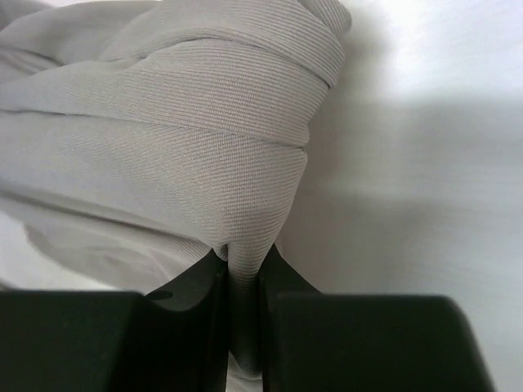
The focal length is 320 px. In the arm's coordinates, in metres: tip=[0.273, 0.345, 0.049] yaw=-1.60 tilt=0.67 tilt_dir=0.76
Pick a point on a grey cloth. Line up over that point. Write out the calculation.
Grey cloth: at (155, 118)
Where the gripper would land: (282, 207)
Error right in the picture ≈ -0.029 m
Error up in the picture ≈ 0.055 m
Picture right, in the arm's axes = (cos(yaw), sin(yaw)) = (cos(-1.60), sin(-1.60)) = (-0.029, -1.000)
Picture up, in the arm's axes = (-sin(yaw), cos(yaw)) = (1.000, -0.029)
Move = error right × picture right + error up × picture up = -0.029 × (-0.029, -1.000) + 0.055 × (1.000, -0.029) = (0.056, 0.027) m
New position = tip + move = (0.273, 0.345) + (0.056, 0.027) = (0.329, 0.372) m
Length of the move = √(0.056² + 0.027²) = 0.062 m
Lined up before moving (within 0.02 m)? 0.062 ≥ 0.02, so no
